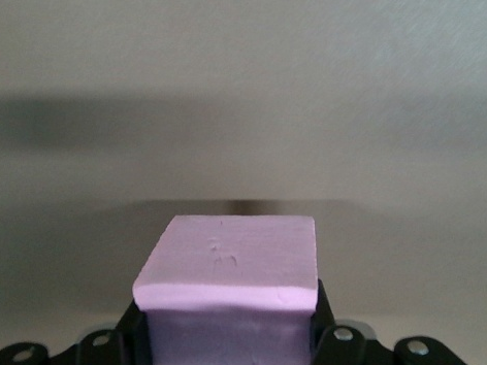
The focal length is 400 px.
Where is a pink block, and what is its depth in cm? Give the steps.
Pixel: (226, 285)
Endpoints: (138, 306), (315, 306)
Size in pixels = 315 - 138 = 177 px
Real size ~ 5.7 cm
Distance from the camera = focal length * real size / size in pixels = 400 * 5.7 / 177 = 12.9 cm
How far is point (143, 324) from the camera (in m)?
0.128
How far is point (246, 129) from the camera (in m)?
0.218
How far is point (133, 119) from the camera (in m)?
0.219
